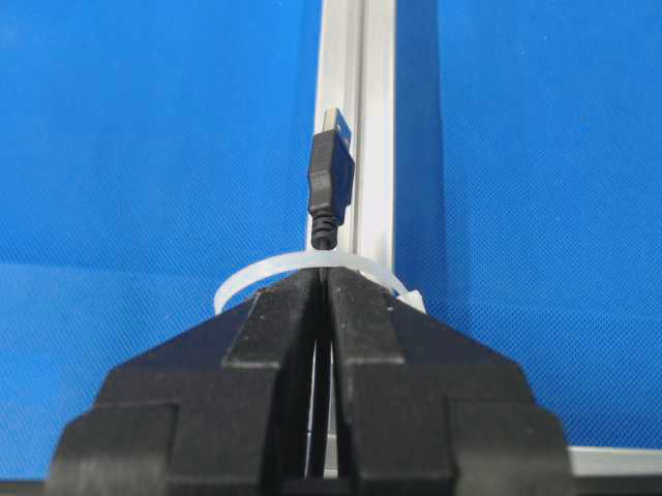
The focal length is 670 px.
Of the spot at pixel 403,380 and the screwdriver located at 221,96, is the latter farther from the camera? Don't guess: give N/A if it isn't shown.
N/A
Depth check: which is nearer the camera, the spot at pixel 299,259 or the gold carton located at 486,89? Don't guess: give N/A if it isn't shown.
N/A
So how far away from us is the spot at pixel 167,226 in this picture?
255 mm
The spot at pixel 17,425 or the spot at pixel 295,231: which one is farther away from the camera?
the spot at pixel 295,231
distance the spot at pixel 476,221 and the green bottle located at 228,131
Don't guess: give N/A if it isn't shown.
N/A
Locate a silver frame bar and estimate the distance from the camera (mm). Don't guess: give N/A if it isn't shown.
357,73, 258 mm
